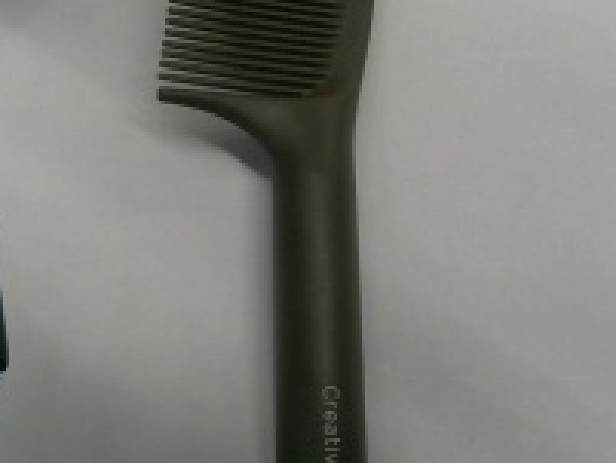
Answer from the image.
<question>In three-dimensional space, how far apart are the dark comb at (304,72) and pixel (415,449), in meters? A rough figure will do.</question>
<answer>0.09 m</answer>
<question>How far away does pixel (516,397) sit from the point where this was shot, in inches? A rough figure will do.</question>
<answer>6 in</answer>
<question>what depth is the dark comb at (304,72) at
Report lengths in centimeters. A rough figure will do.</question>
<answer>15 cm</answer>
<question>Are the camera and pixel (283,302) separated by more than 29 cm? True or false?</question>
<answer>false</answer>
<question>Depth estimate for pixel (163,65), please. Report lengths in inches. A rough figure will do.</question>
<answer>6 in</answer>
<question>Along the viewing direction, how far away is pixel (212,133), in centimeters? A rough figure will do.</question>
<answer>16 cm</answer>
